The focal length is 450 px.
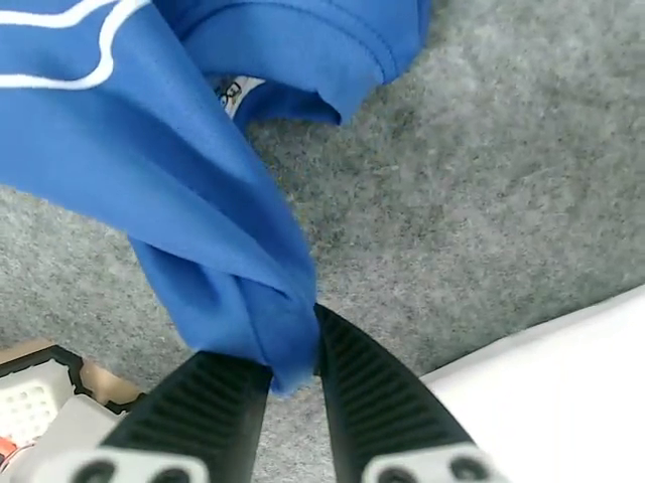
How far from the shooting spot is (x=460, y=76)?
15.8 centimetres

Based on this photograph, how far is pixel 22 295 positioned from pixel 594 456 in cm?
30.2

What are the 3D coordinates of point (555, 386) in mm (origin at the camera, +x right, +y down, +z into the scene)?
(101, 66, 207)

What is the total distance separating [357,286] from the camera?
0.206 m

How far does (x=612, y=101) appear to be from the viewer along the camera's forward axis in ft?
0.515

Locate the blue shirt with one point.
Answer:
[233, 253]

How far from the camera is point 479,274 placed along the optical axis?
7.74 inches

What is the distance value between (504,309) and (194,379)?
15.1 centimetres

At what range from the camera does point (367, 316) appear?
21.4cm

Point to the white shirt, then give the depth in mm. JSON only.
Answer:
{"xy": [564, 393], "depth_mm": 210}

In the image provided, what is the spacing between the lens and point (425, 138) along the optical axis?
0.170 meters

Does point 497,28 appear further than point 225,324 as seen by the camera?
Yes

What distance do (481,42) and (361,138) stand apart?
0.169ft

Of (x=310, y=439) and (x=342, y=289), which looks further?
(x=310, y=439)

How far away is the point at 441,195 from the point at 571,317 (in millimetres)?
80

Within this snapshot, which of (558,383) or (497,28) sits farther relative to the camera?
(558,383)

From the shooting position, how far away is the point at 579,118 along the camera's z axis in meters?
0.161

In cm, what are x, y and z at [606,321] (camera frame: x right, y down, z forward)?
(11.3, 3.3, 18.8)

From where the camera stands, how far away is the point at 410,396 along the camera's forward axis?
0.309ft
